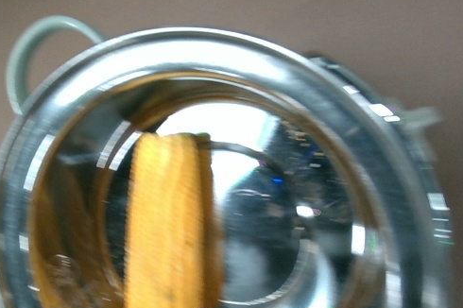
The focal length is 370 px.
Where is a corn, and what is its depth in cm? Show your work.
Position in the image: (163, 224)
Endpoints: (126, 250), (203, 253)
Apparent size = sqrt((203 - 126)^2 + (253 - 250)^2) = 77 px
True size: about 4.8 cm
Distance from the camera = focal length * true size / apparent size = 370 * 4.8 / 77 = 23.1 cm
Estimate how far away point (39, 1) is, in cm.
34.2
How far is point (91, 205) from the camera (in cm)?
25.8
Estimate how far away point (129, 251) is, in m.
0.231
